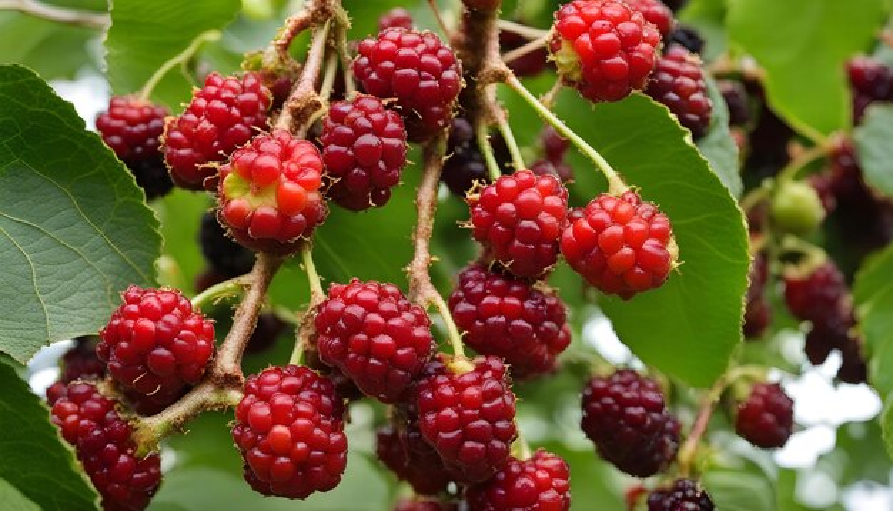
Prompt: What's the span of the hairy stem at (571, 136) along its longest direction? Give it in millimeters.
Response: 27

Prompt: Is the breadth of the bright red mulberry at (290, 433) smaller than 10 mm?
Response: no

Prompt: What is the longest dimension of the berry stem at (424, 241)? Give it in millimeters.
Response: 36

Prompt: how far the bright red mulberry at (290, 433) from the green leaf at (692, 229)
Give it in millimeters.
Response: 92

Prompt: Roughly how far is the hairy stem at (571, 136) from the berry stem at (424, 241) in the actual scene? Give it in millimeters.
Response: 31

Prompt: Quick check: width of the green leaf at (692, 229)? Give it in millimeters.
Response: 36

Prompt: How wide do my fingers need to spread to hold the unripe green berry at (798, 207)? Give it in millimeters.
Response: 12

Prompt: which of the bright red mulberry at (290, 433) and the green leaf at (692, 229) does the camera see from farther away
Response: green leaf

